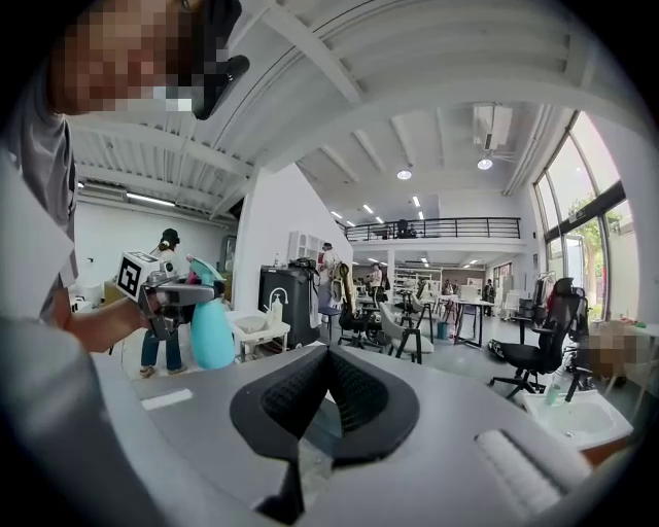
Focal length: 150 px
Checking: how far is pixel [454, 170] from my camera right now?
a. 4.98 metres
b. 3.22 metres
a.
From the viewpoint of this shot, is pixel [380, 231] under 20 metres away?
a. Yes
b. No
a.
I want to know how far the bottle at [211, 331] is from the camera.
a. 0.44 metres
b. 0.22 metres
b.
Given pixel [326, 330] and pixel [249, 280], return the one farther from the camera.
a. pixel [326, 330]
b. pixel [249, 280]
a.
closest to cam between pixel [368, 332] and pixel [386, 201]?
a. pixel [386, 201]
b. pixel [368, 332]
b.
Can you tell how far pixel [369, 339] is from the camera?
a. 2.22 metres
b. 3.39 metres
a.
